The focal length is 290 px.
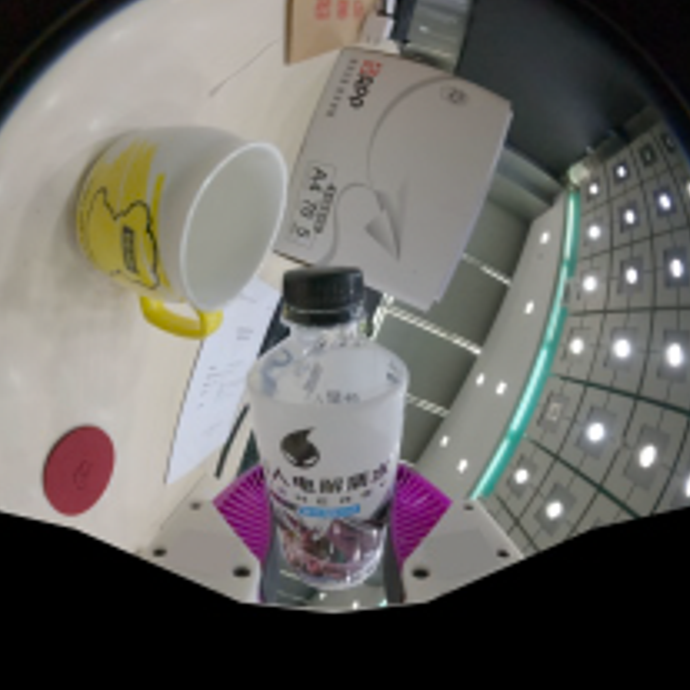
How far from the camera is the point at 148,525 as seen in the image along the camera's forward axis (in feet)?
0.846

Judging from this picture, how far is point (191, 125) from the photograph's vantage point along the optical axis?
0.126 m

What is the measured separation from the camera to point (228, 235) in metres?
0.143

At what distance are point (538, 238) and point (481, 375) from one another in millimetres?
2577

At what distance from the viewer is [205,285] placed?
0.124m

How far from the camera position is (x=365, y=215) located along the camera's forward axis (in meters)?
0.312

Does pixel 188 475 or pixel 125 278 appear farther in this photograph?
pixel 188 475

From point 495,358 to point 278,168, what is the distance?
4.783 m

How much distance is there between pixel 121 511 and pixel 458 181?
1.676 ft

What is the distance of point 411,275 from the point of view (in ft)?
1.083

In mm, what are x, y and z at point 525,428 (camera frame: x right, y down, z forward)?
(2137, 972, 2855)

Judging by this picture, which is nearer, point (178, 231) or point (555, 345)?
point (178, 231)

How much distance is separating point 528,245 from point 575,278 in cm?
187.1

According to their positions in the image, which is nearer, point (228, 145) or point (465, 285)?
point (228, 145)

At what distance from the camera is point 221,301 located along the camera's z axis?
12.9 cm

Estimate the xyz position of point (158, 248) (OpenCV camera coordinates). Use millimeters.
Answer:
(-65, -34, 83)

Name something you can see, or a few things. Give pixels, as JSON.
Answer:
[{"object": "perforated metal panel", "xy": [611, 345]}, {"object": "clear plastic water bottle", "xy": [328, 428]}, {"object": "white cup", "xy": [195, 218]}]

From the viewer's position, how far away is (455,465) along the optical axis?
155.02 inches
